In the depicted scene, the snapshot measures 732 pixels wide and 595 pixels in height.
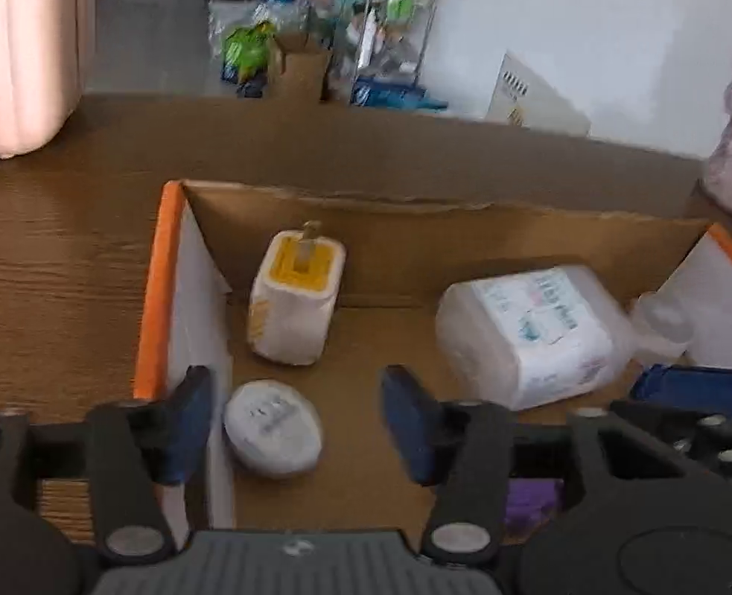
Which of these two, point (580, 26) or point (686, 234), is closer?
point (686, 234)

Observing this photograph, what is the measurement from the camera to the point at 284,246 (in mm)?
233

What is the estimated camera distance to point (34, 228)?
0.902ft

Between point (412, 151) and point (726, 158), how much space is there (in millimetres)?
382

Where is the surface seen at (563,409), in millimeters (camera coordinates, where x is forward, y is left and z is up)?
(261, -98, -56)

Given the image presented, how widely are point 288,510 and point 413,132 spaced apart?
1.158 feet

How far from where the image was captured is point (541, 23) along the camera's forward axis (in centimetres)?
122.8

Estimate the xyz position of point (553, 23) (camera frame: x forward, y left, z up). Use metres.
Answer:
(1.182, -0.475, 0.648)

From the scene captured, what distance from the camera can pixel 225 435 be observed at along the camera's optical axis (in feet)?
0.66

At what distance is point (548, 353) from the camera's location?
9.16 inches

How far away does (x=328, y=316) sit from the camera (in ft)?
0.73

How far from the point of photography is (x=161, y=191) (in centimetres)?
32.9

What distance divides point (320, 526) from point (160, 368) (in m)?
0.09

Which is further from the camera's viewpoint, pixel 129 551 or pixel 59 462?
pixel 59 462

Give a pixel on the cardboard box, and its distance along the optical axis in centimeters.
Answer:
(156, 281), 17.4 centimeters

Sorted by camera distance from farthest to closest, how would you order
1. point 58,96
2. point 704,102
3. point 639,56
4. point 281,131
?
point 639,56 → point 704,102 → point 281,131 → point 58,96

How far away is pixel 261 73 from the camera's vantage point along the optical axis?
2213 mm

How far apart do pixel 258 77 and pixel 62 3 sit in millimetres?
2122
